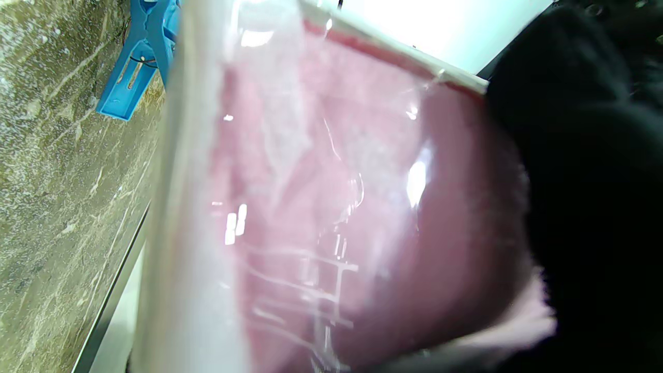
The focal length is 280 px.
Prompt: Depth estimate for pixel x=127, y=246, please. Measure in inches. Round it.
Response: I'd say 17 inches.

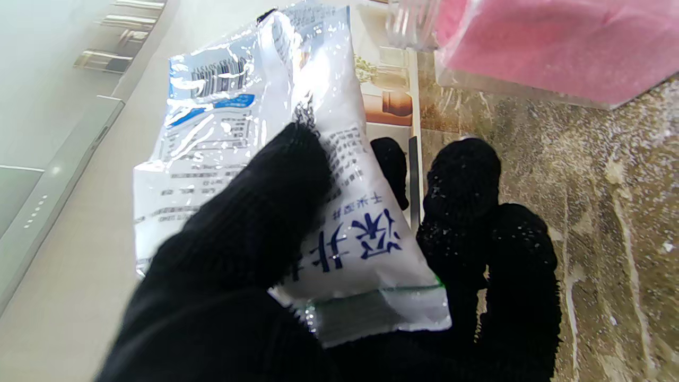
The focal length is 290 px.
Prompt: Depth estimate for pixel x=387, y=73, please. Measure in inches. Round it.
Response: I'd say 28 inches.

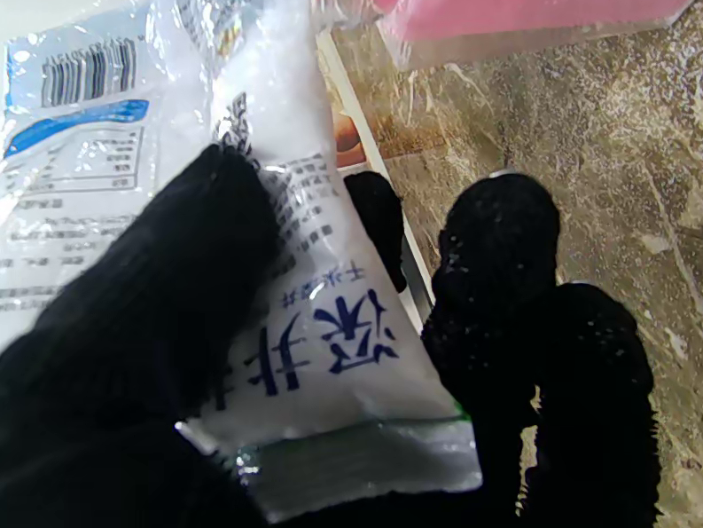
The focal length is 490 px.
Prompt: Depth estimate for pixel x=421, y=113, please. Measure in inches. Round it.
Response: I'd say 16 inches.

